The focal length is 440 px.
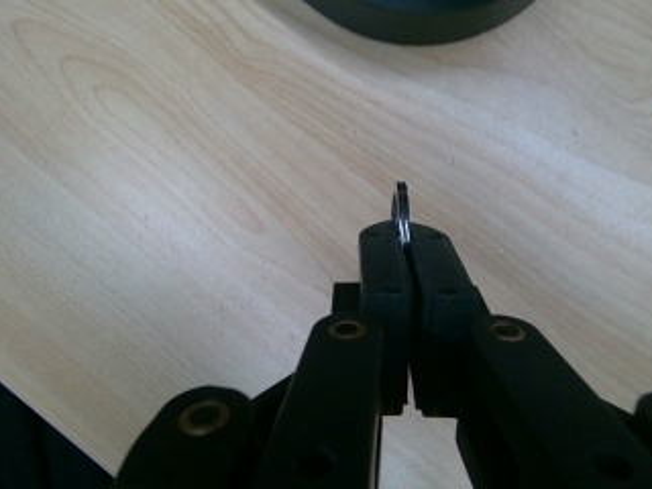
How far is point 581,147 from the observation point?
0.189 metres

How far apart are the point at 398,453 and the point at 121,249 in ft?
0.524

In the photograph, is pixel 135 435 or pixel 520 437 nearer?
pixel 520 437

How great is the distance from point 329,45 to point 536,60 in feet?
0.310

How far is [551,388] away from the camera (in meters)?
0.058

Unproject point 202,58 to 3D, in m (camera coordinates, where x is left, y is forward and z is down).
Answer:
(0.057, 0.211, -0.087)

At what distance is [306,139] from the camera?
8.06 inches

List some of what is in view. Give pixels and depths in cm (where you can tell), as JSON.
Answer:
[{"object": "bare wooden table", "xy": [135, 184], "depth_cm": 21.5}, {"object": "thin metal ring", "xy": [402, 210]}, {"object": "black oval tray", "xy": [412, 19]}]

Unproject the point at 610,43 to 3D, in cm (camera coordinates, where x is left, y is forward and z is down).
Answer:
(-12.8, 18.7, -9.0)

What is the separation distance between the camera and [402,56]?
19.9 cm

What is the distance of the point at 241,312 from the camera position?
8.20 inches

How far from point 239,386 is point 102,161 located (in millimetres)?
123

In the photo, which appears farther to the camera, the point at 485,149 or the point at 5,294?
the point at 5,294

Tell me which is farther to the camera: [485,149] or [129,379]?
[129,379]

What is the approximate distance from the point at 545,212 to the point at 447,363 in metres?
0.139

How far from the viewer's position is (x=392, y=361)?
0.080m

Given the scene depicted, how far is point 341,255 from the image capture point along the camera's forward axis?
0.202 metres

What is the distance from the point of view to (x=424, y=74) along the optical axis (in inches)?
7.79
